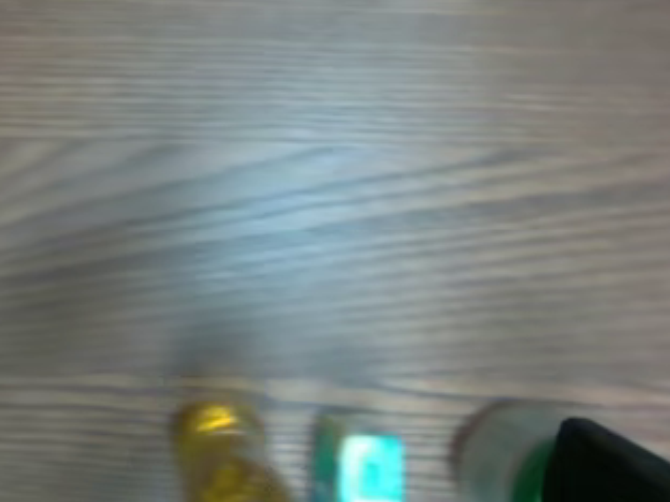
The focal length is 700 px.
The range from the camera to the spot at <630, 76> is 40.5 cm.
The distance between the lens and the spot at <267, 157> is 36.1 cm.
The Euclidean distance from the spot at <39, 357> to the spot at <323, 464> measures 14.9 cm.
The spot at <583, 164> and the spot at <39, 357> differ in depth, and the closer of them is the spot at <39, 357>.
